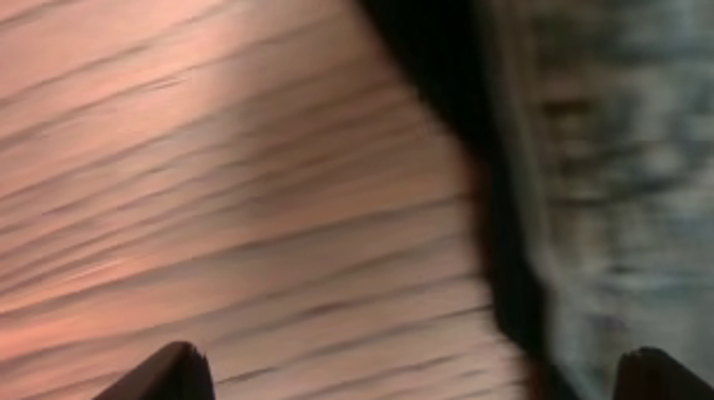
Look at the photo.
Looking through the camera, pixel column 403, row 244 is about 0.157 m away.
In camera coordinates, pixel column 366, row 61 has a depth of 0.143 m.
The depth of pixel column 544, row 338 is 0.159 m.
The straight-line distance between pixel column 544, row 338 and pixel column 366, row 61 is 0.068 m.
